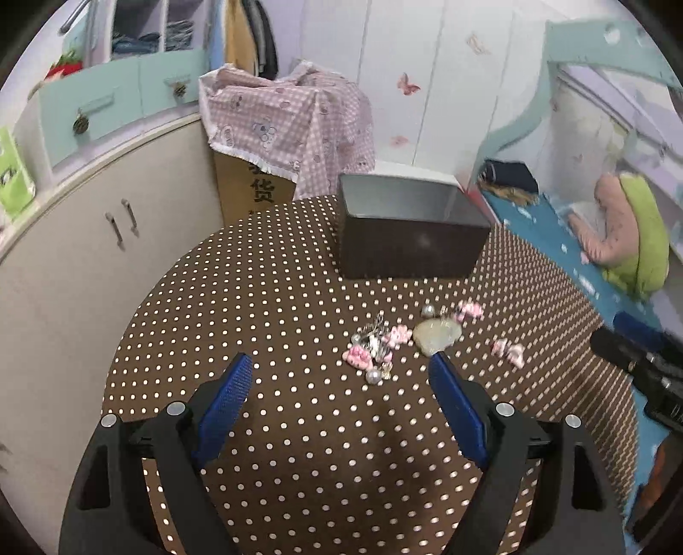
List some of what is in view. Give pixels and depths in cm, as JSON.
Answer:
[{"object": "dotted tabletop", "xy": [278, 299], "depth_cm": 22.6}, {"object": "pink charm", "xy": [357, 356], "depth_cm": 18.0}, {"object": "open dark box", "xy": [409, 226], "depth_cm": 20.9}, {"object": "pink checked cloth", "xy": [290, 127], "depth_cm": 70.7}, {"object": "pearl bead", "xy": [373, 376], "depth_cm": 17.4}]

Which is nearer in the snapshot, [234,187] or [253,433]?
[253,433]

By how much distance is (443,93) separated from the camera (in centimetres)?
110.1

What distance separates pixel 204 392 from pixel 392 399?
129 mm

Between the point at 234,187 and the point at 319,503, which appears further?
the point at 234,187

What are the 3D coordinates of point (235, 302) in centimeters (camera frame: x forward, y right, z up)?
(21.7, -9.3, -1.4)

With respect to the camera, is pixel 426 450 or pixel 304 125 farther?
pixel 304 125

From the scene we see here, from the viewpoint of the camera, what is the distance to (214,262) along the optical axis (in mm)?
252

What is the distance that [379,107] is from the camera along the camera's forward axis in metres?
1.243

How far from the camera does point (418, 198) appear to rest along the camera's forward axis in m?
0.236

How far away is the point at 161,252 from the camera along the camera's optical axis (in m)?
0.738

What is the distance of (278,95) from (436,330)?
842 millimetres

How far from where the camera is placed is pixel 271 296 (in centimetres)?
22.6

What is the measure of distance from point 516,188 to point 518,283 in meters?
1.253

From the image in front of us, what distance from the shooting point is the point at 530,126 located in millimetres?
1049

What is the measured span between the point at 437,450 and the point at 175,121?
3.587ft

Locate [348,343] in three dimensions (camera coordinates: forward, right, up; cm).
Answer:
(20.0, 0.5, -4.4)

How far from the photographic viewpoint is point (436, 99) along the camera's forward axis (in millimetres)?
1137
